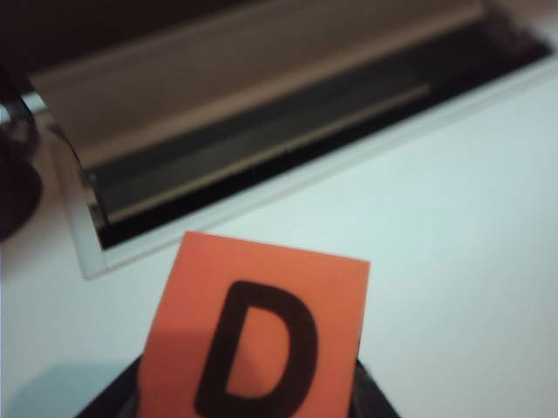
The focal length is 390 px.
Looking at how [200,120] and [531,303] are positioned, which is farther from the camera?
[200,120]

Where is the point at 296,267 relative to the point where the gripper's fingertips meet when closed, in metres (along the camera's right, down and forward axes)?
(0.012, -0.024, 0.002)

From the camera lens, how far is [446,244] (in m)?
0.242

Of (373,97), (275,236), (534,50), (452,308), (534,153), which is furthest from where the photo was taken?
(534,50)

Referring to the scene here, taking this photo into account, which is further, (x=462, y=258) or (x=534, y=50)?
(x=534, y=50)

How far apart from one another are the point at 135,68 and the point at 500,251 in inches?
10.13

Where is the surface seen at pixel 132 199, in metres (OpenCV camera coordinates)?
(-0.102, -0.007, 0.262)

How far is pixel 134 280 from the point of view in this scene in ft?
0.761

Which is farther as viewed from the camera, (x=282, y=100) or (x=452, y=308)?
(x=282, y=100)

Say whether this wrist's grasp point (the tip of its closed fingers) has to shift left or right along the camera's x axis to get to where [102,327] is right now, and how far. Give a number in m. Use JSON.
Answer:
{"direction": "left", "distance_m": 0.091}

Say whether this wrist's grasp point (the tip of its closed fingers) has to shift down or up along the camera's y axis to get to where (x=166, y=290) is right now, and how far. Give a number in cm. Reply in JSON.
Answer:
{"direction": "up", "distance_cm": 1.8}

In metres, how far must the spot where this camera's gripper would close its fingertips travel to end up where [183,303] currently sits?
0.022

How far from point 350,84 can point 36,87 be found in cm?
22.1

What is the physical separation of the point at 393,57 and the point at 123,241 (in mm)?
258

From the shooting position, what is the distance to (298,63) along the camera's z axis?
316 millimetres

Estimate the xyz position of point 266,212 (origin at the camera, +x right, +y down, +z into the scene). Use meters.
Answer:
(-0.013, 0.001, 0.256)

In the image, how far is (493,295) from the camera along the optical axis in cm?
22.5

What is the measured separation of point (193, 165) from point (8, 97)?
0.425 ft

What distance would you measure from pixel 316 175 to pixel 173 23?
0.147 meters

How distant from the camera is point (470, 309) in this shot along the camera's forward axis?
0.220 meters

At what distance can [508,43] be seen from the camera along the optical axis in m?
0.340

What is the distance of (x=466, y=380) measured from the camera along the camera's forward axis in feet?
0.661

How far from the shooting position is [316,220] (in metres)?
0.252

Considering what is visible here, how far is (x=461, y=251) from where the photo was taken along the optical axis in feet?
0.784

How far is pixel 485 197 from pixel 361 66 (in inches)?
5.84

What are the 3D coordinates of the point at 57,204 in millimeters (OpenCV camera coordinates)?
(-151, -4, 261)

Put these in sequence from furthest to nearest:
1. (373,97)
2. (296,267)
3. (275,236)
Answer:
(373,97) > (275,236) > (296,267)
